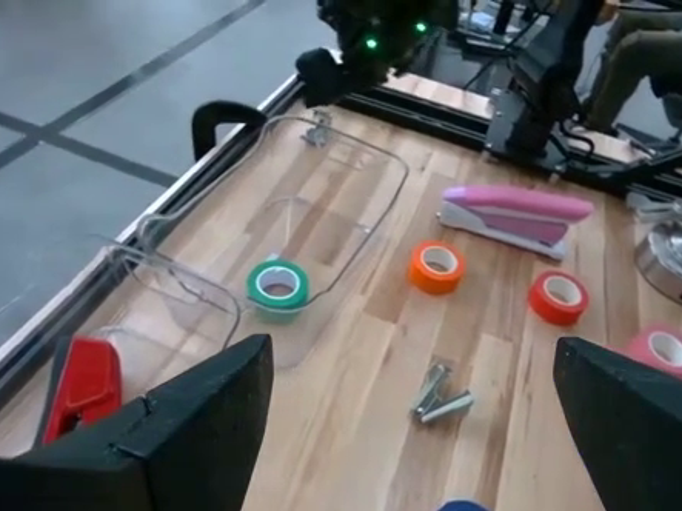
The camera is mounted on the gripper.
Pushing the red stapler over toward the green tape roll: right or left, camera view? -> right
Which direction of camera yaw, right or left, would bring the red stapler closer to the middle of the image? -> left
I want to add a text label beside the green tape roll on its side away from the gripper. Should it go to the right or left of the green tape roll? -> left
